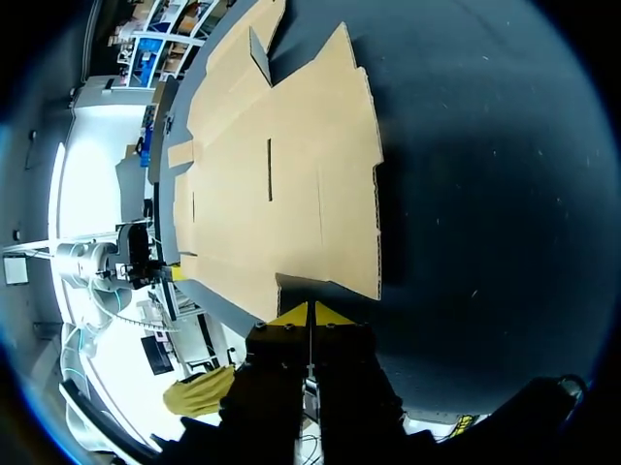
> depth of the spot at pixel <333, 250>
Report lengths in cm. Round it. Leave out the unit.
10
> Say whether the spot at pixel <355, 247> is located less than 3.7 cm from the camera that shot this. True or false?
False
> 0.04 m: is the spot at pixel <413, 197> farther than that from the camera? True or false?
True
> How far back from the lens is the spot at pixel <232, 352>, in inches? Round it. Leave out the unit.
87
